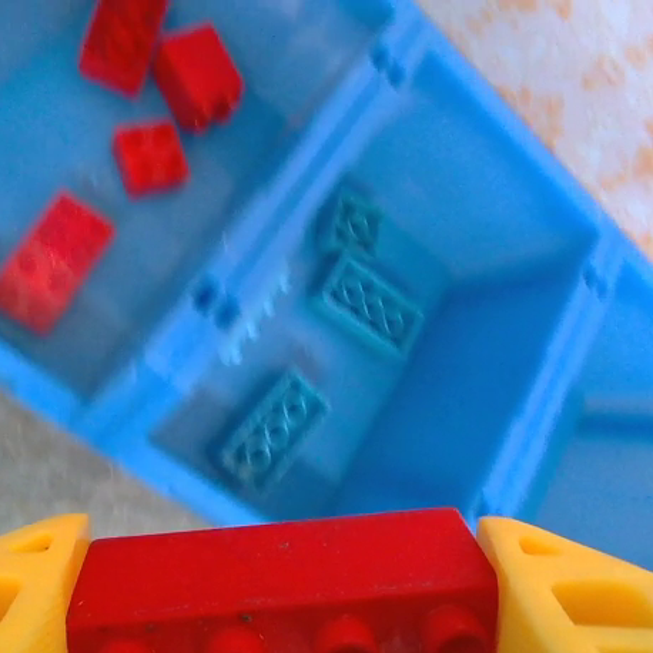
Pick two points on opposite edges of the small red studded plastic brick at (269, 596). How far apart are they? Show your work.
Real span ~ 5.4 cm
Endpoints: (73, 596), (496, 596)
Apparent span = 496 - 73 = 423 px
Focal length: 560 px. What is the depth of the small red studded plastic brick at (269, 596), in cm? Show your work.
Depth = focal length * real span / apparent span = 560 * 5.4 / 423 = 7.1 cm
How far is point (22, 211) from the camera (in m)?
0.283
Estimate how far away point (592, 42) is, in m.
0.321
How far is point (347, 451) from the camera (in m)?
0.344
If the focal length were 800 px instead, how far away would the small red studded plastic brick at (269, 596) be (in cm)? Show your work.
Depth = focal length * real span / apparent span = 800 * 5.4 / 423 = 10.2 cm
